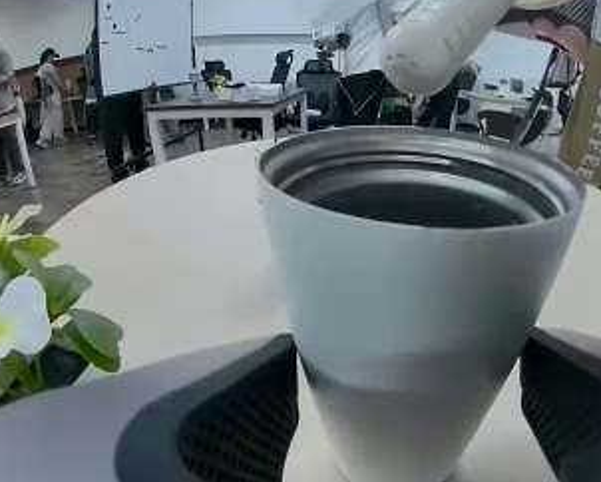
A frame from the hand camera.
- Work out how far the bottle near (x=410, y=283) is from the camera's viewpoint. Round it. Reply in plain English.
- Close to 5 centimetres.
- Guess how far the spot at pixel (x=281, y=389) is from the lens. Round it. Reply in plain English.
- Roughly 8 centimetres from the viewpoint.
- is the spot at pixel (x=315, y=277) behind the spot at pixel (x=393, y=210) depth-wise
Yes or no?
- no
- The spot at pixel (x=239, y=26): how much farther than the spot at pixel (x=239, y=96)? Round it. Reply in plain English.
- Roughly 235 centimetres.
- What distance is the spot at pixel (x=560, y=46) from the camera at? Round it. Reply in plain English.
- Around 9 centimetres.
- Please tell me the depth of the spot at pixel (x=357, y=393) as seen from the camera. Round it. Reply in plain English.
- 7 centimetres.
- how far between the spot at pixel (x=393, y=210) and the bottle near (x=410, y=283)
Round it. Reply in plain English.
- I'd say 5 centimetres.
